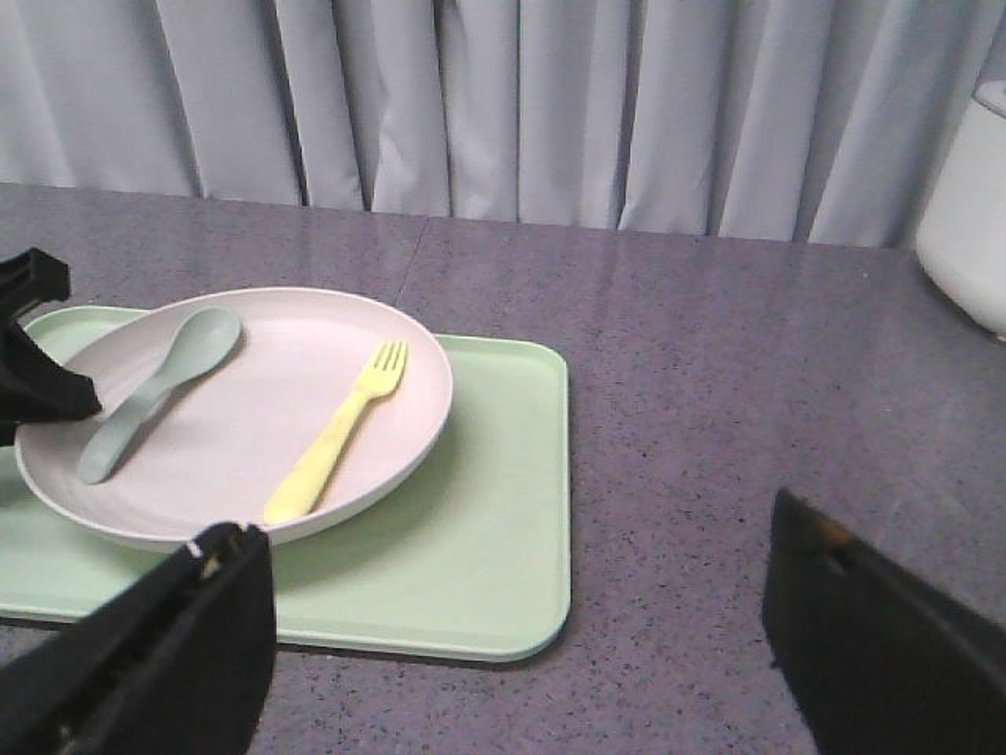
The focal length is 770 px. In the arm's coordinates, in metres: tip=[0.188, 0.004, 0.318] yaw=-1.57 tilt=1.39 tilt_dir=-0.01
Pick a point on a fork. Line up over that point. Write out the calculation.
Fork: pixel (299, 491)
Going straight down, the gripper lands: below the image
Offset right in the image ≈ -0.111 m
Offset up in the image ≈ 0.243 m
Image right, in the arm's axes = (cos(yaw), sin(yaw)) = (cos(-1.57), sin(-1.57)) = (0.001, -1.000)
Image up, in the arm's axes = (-sin(yaw), cos(yaw)) = (1.000, 0.001)
Move = offset right × image right + offset up × image up = -0.111 × (0.001, -1.000) + 0.243 × (1.000, 0.001) = (0.243, 0.111) m
Target = tip + move = (0.188, 0.004) + (0.243, 0.111) = (0.431, 0.115) m
Length of the move = √(0.243² + 0.111²) = 0.267 m
Lined up already (within 0.02 m)? 0.267 ≥ 0.02, so no
